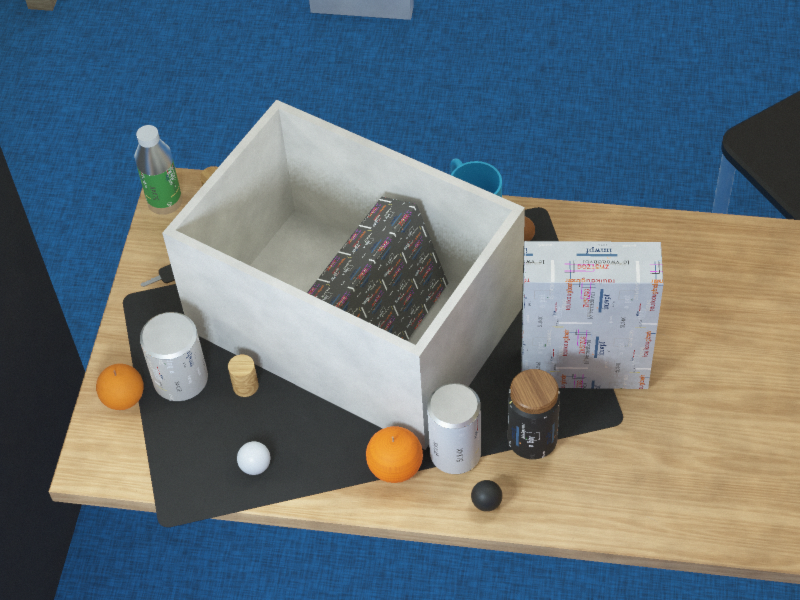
Q: Depth to the ball seen at (253, 458), please. Measure in feet.
A: approximately 6.7 feet
Q: What depth does the camera see the can seen at (454, 428) at in feet?
A: approximately 6.5 feet
Q: what's the real distance the key seen at (162, 276) to the box seen at (591, 311)
Measure in feet.
A: approximately 2.1 feet
Q: I'd like the distance from the camera to the box seen at (591, 311). Measure in feet.
A: approximately 6.5 feet
Q: Along the camera's optical axis, how much farther is pixel (613, 151) than pixel (474, 173) in feet?
A: approximately 3.8 feet
